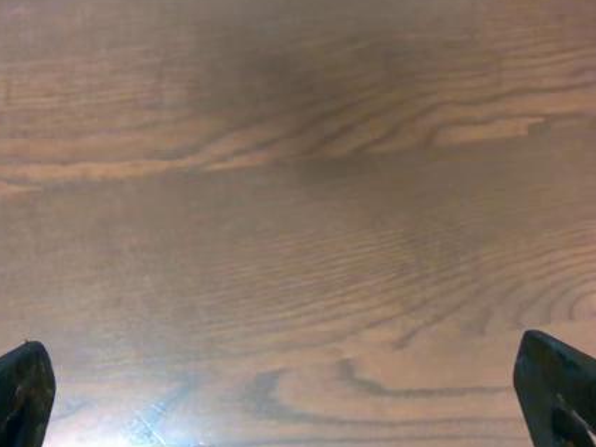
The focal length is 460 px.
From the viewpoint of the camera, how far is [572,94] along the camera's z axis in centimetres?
47.4

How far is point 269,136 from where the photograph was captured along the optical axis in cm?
42.2

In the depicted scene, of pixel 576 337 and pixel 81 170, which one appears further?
pixel 576 337

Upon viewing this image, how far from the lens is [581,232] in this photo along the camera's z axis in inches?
17.45

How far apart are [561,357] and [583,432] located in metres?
0.014

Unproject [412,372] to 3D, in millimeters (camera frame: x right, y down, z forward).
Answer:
(96, 126, 396)

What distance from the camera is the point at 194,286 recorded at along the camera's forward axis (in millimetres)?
387

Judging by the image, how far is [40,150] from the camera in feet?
1.286

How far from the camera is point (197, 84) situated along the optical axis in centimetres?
42.4

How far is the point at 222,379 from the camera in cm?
37.5

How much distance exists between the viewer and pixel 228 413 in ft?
1.215

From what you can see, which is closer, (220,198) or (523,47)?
(220,198)

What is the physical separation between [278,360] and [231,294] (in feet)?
0.217

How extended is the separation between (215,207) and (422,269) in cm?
19.1

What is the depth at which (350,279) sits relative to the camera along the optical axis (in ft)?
1.328

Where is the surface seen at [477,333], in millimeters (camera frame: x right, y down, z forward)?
(156, 95, 410)

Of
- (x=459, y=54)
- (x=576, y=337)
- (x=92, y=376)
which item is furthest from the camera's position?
(x=459, y=54)

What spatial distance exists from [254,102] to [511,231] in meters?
0.267

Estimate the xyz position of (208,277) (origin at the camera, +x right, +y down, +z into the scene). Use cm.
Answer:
(-7.6, 4.6, 38.9)

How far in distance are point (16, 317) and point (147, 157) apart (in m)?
0.171

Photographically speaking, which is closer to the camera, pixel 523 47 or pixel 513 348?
pixel 513 348

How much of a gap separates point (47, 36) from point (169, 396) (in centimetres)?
34.7

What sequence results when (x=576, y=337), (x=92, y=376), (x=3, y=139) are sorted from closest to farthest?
(x=92, y=376)
(x=3, y=139)
(x=576, y=337)
